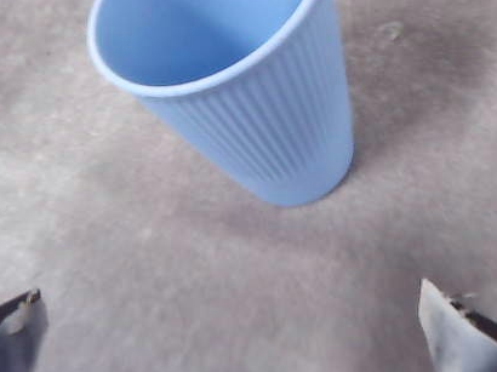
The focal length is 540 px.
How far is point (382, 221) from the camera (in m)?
0.228
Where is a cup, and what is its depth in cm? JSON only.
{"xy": [213, 24], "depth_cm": 23.0}
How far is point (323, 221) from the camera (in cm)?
23.9
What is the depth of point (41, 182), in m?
0.317
